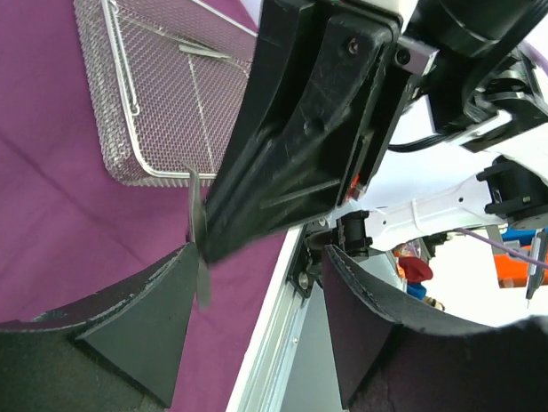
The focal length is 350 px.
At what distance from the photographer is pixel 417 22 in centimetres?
19.1

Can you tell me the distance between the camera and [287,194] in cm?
18.3

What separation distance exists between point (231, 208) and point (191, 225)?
20 mm

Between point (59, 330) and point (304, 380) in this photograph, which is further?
point (304, 380)

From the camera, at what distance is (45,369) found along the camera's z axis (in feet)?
0.17

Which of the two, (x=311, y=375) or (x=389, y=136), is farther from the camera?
(x=311, y=375)

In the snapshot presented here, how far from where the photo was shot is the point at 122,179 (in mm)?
374

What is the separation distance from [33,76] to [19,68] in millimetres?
12

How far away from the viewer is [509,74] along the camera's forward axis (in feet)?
0.77

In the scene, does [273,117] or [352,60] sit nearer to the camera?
[352,60]

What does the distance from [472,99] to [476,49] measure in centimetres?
4.2

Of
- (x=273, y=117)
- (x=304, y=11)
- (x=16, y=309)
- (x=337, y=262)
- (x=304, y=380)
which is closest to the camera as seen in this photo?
(x=337, y=262)

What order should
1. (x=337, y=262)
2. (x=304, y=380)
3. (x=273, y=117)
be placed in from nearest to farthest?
(x=337, y=262), (x=273, y=117), (x=304, y=380)

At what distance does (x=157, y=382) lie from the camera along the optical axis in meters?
0.10

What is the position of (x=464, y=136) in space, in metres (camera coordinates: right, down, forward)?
(0.131, -0.048, 0.239)

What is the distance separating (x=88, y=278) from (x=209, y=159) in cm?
24.2

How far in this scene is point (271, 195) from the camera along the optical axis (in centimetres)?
17.2

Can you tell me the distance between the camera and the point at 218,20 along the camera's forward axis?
1.661 ft

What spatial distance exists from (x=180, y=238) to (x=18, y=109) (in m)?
0.21

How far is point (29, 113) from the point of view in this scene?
0.33m

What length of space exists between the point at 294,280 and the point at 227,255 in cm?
45.1

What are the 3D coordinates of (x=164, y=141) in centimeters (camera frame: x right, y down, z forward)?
(-14.1, -8.4, 45.2)

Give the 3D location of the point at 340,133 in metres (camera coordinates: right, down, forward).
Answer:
(0.032, -0.035, 0.170)
